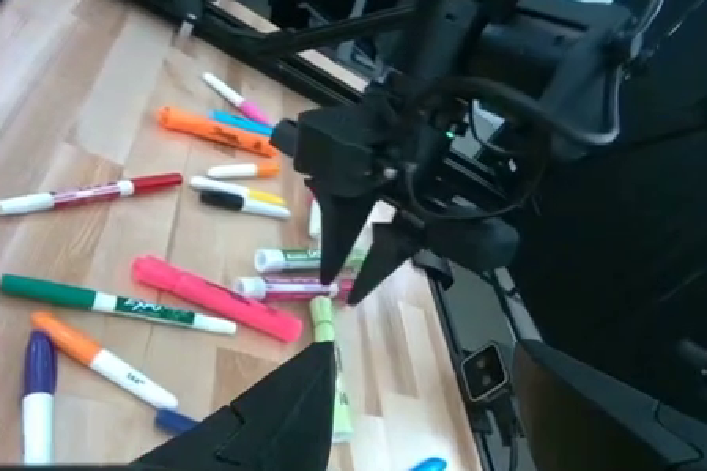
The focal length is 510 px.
> To close the gap between the yellow-green marker at (322, 304) and the red marker at (122, 188) by moving only the red marker at (122, 188), which way should the arm slide it in the image, left or right?
right
> After turning the picture upside down, would the red marker at (122, 188) end up nearer the bottom edge than the blue cap at (41, 358)?
yes
> From the camera's viewpoint, on which side of the yellow-green marker at (322, 304) is the blue cap at (41, 358) not located: left or right?
right
> Seen from the wrist camera, should the robot steer its gripper left or right to approach the red marker at (122, 188)?
left
> Scanning this photo from top to bottom, which do you reach first, the yellow-green marker at (322, 304) or the red marker at (122, 188)?
the red marker
